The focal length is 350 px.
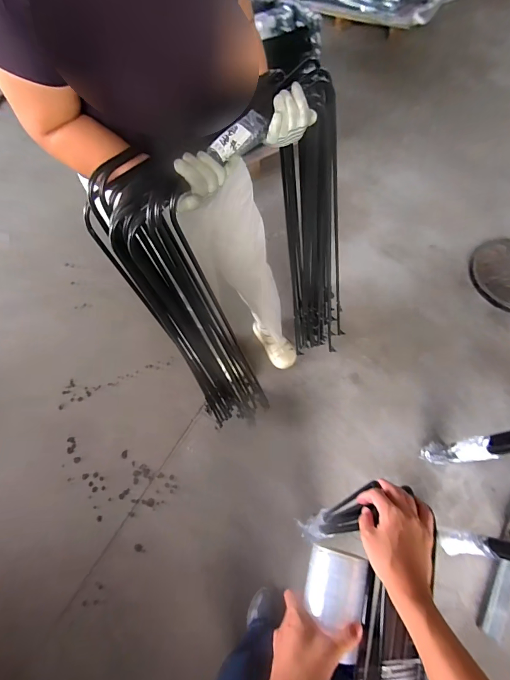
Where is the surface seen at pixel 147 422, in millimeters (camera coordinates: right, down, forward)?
(-429, 328, 1415)

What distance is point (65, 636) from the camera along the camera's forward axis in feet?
3.693

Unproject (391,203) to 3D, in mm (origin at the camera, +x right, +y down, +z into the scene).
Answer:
(687, -687, 1777)

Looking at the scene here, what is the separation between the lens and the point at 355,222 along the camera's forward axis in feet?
6.120

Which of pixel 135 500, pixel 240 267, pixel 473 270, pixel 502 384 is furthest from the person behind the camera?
pixel 473 270

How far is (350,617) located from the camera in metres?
0.406

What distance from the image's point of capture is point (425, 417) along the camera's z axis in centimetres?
136.0

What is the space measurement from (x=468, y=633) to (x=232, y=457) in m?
0.869

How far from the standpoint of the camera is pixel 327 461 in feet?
4.218

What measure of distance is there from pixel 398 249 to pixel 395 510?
162.8 centimetres

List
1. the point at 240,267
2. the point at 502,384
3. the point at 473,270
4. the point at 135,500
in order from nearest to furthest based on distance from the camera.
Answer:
the point at 240,267
the point at 135,500
the point at 502,384
the point at 473,270

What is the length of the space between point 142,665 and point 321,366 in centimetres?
115.0

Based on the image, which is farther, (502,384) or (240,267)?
(502,384)

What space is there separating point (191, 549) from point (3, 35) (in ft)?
4.361

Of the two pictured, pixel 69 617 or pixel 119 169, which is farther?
pixel 69 617

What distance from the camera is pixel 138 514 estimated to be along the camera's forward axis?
1.266 m

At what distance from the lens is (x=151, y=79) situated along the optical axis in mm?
558

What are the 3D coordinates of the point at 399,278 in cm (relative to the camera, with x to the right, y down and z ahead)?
(67.6, -28.7, 165.6)

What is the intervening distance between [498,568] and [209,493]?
37.33 inches

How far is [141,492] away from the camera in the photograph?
1301 mm

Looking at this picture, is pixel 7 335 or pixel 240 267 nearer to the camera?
pixel 240 267

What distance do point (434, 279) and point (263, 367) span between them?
91.3 cm

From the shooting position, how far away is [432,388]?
143.6cm
